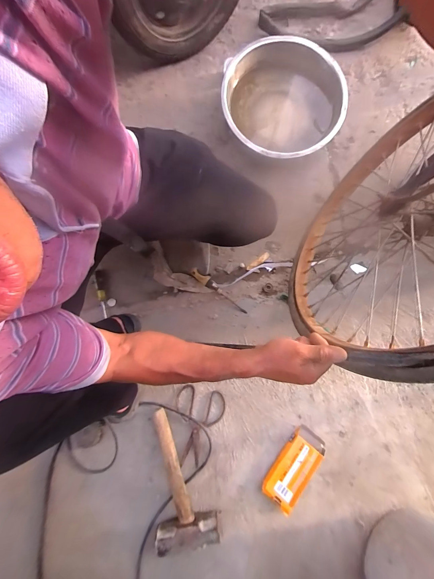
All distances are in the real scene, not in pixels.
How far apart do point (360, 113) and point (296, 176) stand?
33.2cm

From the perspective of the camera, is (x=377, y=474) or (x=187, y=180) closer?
(x=187, y=180)

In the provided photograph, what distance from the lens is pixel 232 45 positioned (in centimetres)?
90.6

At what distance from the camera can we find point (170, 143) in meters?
0.48

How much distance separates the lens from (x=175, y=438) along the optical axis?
625mm

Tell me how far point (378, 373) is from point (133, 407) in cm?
57.1

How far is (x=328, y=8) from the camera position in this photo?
895mm

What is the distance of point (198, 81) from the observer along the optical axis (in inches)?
34.19

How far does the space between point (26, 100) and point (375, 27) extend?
1.30 meters

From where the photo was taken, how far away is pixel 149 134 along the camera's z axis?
0.49 metres

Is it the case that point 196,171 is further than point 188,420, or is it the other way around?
point 188,420

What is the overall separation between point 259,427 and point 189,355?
383mm

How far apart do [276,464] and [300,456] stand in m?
0.06

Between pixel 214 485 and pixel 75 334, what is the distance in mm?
524

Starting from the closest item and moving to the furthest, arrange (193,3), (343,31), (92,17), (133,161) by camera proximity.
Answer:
(92,17)
(133,161)
(193,3)
(343,31)

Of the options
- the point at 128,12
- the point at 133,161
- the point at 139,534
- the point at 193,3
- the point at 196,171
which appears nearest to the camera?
the point at 133,161

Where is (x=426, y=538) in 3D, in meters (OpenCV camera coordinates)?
(0.392, 0.465, 0.459)

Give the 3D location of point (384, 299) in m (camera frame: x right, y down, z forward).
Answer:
(0.511, 0.031, 0.749)

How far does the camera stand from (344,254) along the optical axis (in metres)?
0.80

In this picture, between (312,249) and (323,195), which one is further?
(323,195)

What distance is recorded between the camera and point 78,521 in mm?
640

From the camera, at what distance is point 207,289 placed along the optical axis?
77.6 centimetres

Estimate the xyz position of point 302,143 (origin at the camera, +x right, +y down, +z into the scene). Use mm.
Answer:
(269, -460, 774)
